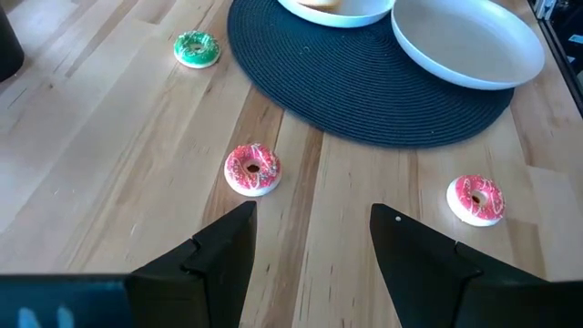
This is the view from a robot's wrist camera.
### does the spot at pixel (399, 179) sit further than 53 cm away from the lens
No

